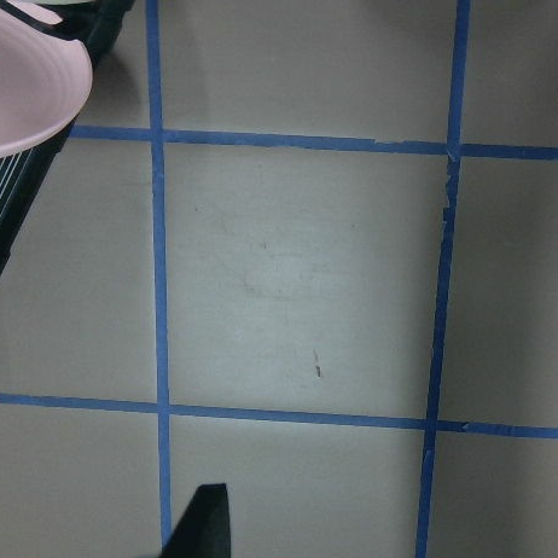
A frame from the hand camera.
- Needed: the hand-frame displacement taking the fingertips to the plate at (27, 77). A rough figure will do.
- 25 cm to the left, 18 cm up and 27 cm forward
